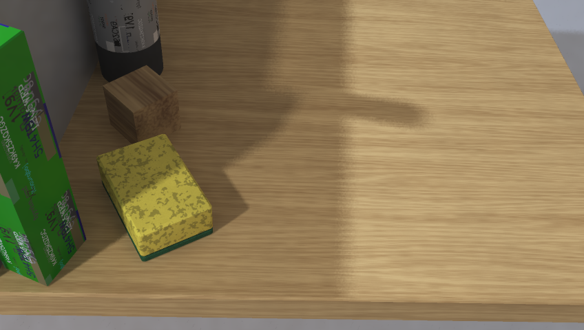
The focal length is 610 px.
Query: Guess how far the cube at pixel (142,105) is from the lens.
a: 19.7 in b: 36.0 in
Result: a
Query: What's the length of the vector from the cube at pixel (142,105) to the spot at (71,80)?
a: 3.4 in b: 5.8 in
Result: a
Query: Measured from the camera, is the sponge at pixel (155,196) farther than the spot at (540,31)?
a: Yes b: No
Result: b
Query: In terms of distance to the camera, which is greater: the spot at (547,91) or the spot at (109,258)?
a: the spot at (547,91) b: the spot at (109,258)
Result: a
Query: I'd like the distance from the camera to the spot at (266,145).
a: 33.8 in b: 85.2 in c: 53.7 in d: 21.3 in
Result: d
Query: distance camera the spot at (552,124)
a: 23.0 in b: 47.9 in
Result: a
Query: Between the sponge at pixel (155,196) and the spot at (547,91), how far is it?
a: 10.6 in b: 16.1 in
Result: b
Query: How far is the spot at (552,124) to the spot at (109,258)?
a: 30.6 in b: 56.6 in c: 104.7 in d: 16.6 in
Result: d
